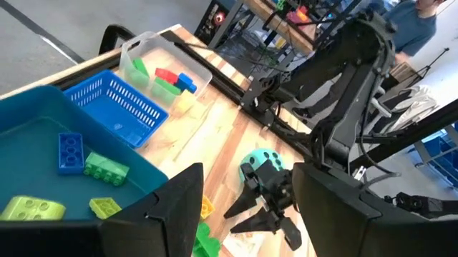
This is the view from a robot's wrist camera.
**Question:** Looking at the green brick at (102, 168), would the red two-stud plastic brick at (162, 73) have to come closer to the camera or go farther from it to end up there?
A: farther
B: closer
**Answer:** B

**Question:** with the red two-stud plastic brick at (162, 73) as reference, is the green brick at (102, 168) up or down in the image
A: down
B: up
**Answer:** A

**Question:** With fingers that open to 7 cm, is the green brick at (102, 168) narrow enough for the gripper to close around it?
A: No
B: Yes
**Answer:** B

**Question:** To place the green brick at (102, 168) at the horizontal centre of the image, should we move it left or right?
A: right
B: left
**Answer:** A

